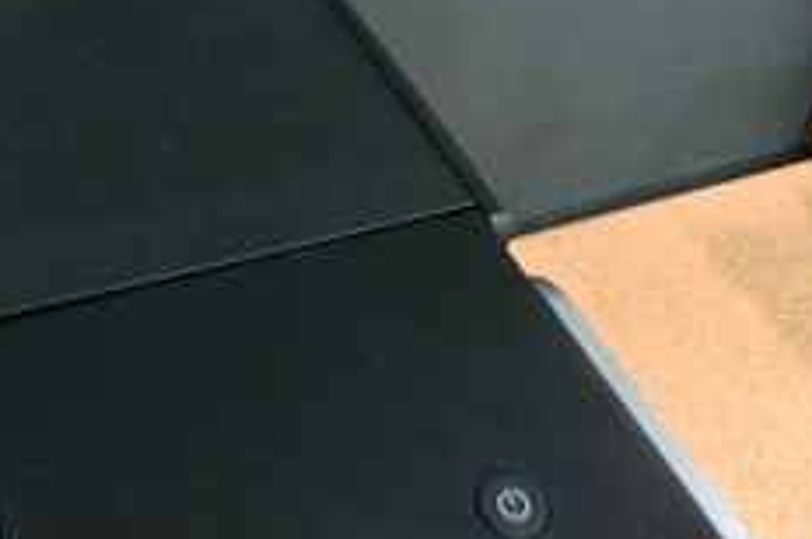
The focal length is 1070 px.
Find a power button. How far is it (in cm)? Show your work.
Pixel: (509, 502)
Opposite edges: (481, 507), (547, 507)
Span in the image = 547 − 481 = 66 px
True span ≈ 1.1 cm
Distance from the camera = focal length × true span ÷ span in the image = 1070 × 1.1 ÷ 66 = 17.8 cm
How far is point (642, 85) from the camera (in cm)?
68.9
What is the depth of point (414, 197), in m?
0.23
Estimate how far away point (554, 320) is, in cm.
21.1
